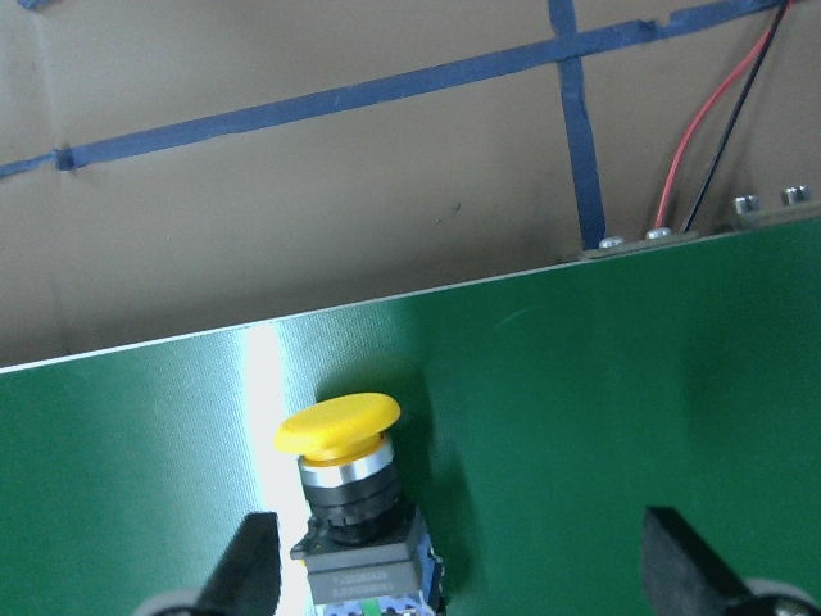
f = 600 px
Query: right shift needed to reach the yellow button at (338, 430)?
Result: Nope
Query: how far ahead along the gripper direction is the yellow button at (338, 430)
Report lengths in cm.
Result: About 1.7 centimeters
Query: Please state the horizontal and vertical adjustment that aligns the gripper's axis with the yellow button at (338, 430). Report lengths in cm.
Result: 3.4 centimeters left, then 2.0 centimeters up
